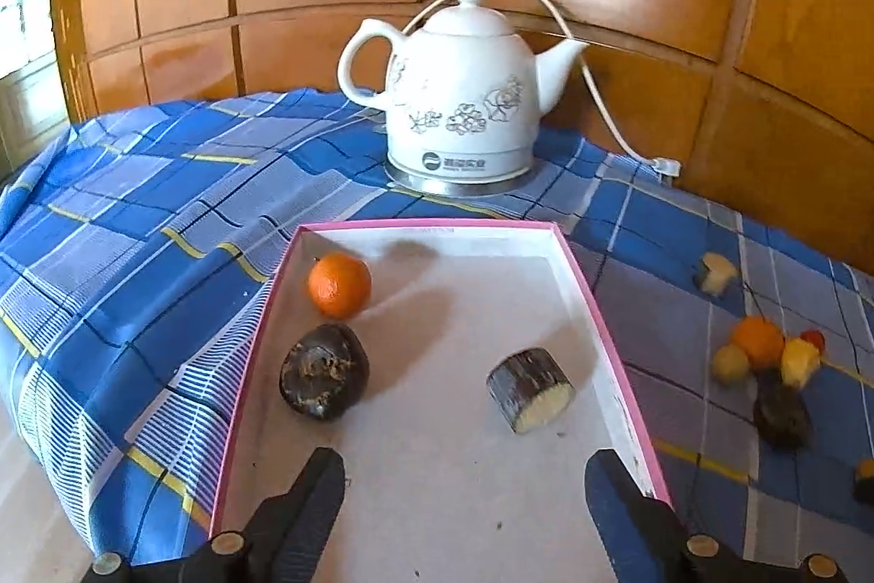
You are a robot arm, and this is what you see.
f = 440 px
### Kindly provide the distance between the orange located at (x=340, y=278) and the white kettle located at (x=464, y=99). Measure in cm. Answer in JSON.
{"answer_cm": 19.7}

### Looking at this photo, what's the depth of the blue plaid cloth in cm? Answer in JSON.
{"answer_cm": 27.6}

### For the orange located at (x=340, y=278) and the white kettle, whose distance to the camera is larger? Answer in JSON.
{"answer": "white kettle"}

### the orange located at (x=340, y=278) how wide
Measure in cm. Answer in JSON.
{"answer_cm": 3.8}

